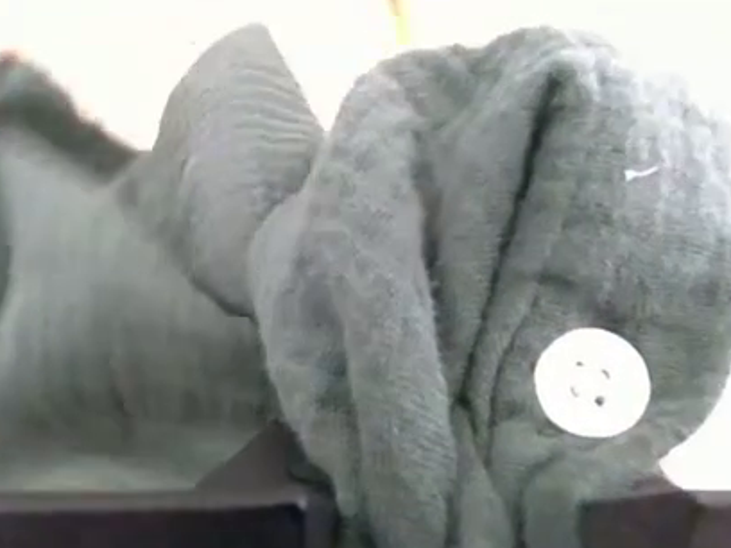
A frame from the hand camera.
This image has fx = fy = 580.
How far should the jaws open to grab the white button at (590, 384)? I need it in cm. Approximately 1.4 centimeters
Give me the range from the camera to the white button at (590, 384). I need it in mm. Approximately 68 millimeters
